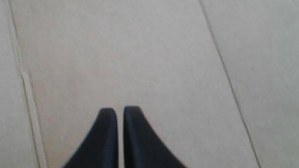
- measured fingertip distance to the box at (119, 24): 20.2 centimeters
